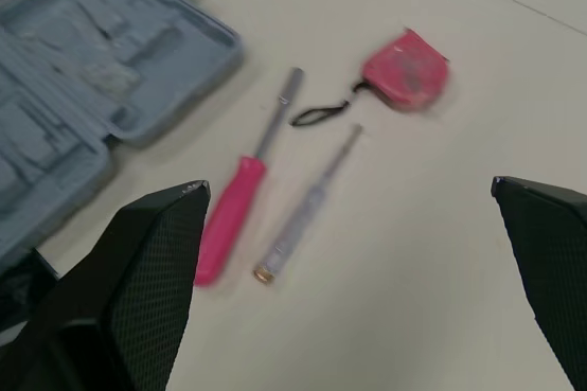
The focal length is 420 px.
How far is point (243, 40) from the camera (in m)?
0.317
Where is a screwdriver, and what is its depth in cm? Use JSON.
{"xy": [226, 223], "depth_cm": 25.3}
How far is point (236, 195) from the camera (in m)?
0.262
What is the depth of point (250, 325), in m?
0.237
